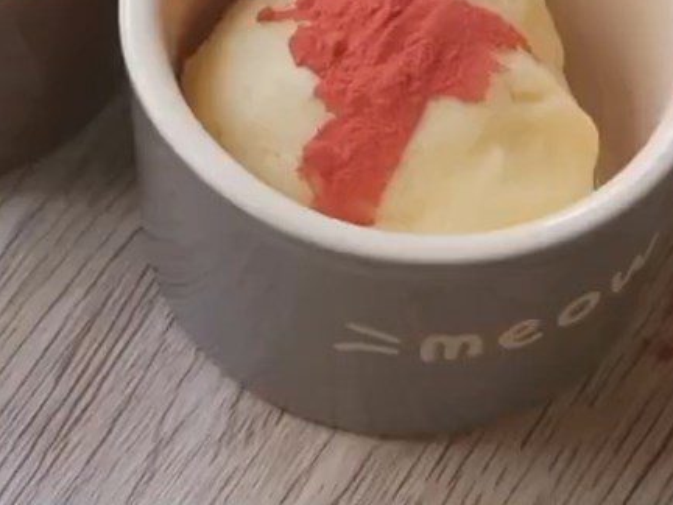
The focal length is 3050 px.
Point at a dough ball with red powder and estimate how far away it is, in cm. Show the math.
Position in the image: (401, 80)
Edges: (214, 33), (594, 130)
Span in pixels = sqrt((594 - 214)**2 + (130 - 33)**2) = 392 px
Physical span ~ 5.8 cm
Depth = focal length * physical span / span in pixels = 3050 * 5.8 / 392 = 45.1 cm
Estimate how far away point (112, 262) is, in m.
0.482
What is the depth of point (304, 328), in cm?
44.0
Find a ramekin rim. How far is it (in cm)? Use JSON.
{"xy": [373, 239], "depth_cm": 41.9}
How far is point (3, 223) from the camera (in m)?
0.486
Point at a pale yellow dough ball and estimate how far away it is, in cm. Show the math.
Position in the image: (451, 133)
Edges: (195, 55), (594, 133)
Span in pixels = sqrt((594 - 195)**2 + (133 - 55)**2) = 407 px
Physical span ~ 6.0 cm
Depth = focal length * physical span / span in pixels = 3050 * 6.0 / 407 = 45.0 cm
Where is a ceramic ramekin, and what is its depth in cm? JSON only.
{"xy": [382, 282], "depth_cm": 42.2}
